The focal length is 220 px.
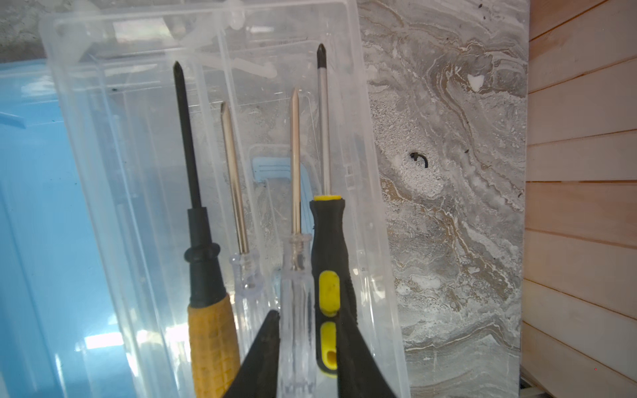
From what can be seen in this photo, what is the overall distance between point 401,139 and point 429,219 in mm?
91

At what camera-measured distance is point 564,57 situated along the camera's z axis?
0.925 feet

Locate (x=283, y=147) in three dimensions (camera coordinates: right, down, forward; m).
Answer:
(-0.019, -0.045, 0.223)

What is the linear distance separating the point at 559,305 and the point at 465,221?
0.19 meters

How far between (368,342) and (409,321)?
0.174 feet

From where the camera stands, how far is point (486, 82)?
0.830 ft

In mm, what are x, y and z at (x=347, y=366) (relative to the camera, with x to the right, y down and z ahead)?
(14, 50, 69)

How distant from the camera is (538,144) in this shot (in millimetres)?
309

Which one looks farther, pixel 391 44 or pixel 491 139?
pixel 491 139

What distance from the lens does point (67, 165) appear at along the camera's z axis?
194 mm

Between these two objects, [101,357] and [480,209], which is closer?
[101,357]

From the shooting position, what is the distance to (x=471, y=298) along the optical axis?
26.8cm

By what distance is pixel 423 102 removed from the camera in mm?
243

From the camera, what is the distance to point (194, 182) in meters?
0.11

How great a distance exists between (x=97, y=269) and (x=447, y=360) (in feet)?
1.28

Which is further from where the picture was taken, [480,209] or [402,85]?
[480,209]

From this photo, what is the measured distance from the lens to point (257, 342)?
7.3 centimetres

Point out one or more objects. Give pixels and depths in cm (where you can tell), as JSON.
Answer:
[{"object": "clear handle", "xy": [296, 310]}, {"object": "orange-handled screwdriver", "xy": [211, 344], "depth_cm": 10.0}]
